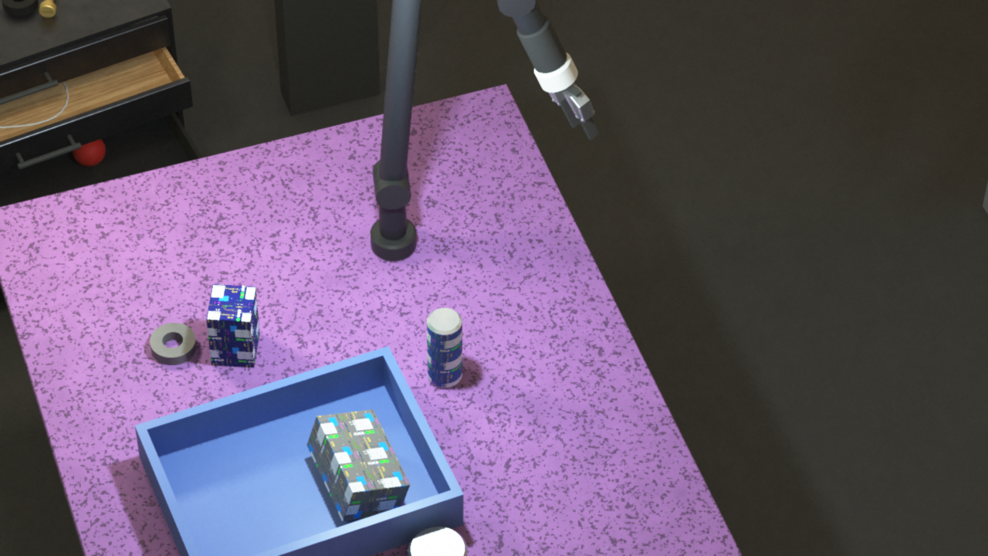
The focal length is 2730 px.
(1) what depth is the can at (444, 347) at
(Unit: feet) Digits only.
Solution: 13.4
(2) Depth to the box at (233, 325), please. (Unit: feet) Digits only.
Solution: 13.5
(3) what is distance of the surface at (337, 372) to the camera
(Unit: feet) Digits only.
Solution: 13.4
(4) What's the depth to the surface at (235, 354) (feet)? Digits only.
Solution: 13.7
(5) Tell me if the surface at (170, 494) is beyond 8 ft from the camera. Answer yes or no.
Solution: yes
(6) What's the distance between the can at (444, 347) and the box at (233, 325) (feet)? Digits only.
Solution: 1.1
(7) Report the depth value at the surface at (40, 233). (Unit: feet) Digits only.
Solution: 14.3
